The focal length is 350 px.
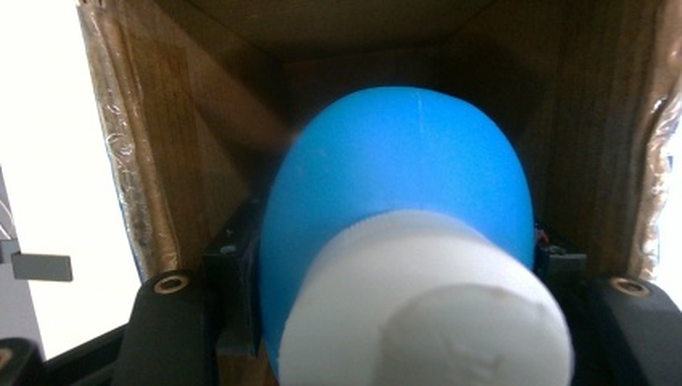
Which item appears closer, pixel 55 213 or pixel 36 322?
pixel 55 213

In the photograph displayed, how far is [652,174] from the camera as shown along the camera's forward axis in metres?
0.06

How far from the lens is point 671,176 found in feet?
0.21

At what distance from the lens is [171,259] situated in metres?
0.07

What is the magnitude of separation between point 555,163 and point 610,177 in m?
0.01

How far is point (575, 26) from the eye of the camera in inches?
3.16

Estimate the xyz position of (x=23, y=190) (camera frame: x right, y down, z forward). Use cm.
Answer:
(-23.9, -0.2, 26.0)

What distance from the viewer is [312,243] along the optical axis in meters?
0.07

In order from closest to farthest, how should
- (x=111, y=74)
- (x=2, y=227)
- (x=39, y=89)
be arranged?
(x=111, y=74) → (x=39, y=89) → (x=2, y=227)

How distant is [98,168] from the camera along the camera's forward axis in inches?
9.96

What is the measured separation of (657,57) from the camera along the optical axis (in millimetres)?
60

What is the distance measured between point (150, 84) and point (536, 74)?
9.9 cm

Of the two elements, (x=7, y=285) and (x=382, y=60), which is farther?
(x=7, y=285)

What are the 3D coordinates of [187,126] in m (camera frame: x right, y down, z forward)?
(-0.032, -0.014, 0.072)

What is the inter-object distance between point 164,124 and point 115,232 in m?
0.24

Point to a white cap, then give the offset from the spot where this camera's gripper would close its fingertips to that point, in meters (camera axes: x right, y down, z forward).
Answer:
(431, 309), offset (0.003, 0.009, -0.066)

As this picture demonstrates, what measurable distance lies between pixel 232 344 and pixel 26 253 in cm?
29.6

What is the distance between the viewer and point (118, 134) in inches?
2.49

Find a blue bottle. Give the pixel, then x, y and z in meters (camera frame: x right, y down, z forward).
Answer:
[402,188], at (0.013, -0.001, 0.073)
